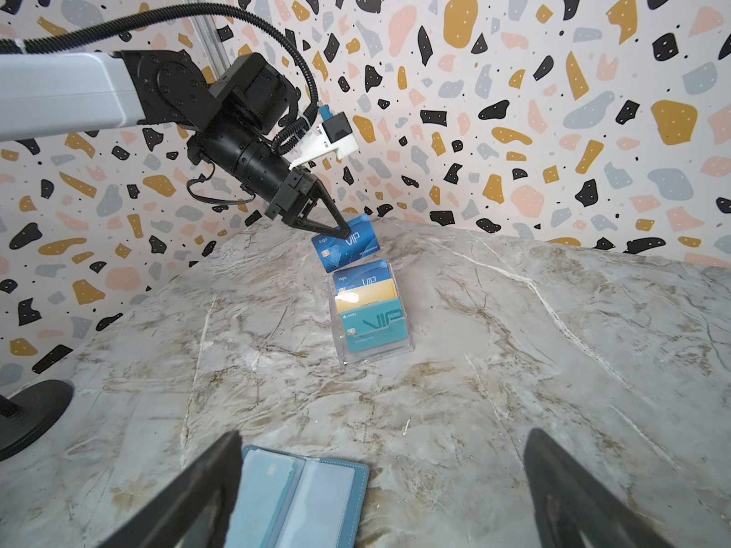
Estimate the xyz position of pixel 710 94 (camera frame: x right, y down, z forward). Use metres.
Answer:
(0.421, -0.205, 0.346)

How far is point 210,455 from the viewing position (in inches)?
3.27

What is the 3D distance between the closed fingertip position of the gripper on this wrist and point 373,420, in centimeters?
29.1

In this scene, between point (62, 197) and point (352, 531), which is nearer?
point (352, 531)

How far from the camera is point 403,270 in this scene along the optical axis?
22.02 inches

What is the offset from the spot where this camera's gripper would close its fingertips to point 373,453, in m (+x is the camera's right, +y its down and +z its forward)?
(0.005, 0.133, 0.242)

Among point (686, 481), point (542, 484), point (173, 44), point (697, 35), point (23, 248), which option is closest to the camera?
point (542, 484)

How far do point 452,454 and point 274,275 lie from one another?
45.4 cm

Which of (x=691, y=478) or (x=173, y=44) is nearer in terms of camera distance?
(x=691, y=478)

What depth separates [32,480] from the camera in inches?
16.18

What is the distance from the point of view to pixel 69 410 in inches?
19.05

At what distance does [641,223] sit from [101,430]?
83.9 centimetres

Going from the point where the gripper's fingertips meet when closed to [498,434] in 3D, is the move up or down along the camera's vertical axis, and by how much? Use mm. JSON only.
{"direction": "down", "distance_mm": 109}

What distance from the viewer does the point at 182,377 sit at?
0.48 meters

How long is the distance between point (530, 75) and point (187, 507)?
57.2 centimetres

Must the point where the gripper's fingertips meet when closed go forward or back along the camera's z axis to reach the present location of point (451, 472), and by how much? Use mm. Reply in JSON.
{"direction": "forward", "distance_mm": 209}

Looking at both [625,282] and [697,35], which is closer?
[697,35]

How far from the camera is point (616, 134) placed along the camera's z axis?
0.42 metres

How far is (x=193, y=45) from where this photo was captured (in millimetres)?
709

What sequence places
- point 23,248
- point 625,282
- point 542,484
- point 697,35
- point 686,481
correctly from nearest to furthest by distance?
1. point 542,484
2. point 686,481
3. point 697,35
4. point 625,282
5. point 23,248

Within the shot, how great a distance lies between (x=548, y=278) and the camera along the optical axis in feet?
1.53

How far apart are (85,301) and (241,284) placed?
31.4 cm

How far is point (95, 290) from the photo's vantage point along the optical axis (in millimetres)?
664

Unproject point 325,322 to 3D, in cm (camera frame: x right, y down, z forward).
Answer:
(-6.2, 7.3, 50.3)

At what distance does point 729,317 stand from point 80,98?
719 millimetres

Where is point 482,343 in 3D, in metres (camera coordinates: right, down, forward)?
(0.158, 0.088, 0.405)

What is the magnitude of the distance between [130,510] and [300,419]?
0.19 meters
